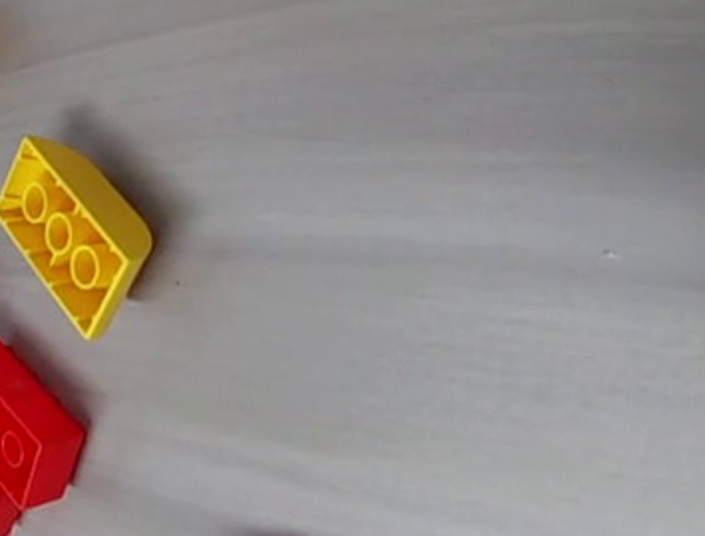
Determine whether pixel (x=118, y=463) is positioned farther from the camera than pixel (x=291, y=299). True or false?
True
camera to pixel (x=259, y=176) distance pls
In meters, please.
Around 0.234 m.
From the camera's point of view, is pixel (x=496, y=469) or pixel (x=652, y=42) farther away?
Pixel (x=496, y=469) sits farther back.
What's the depth of pixel (x=568, y=120) in this frame? In meters, please.
0.185 m.
